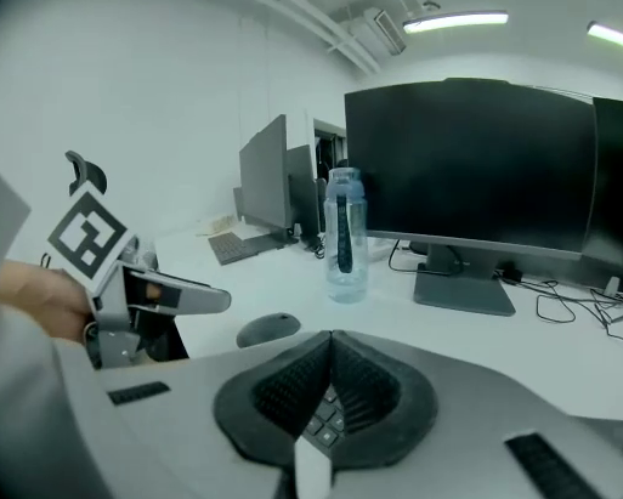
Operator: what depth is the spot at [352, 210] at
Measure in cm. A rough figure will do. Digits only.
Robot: 29
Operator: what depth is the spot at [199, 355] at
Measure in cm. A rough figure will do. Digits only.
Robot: 26
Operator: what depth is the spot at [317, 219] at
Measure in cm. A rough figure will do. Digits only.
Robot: 74
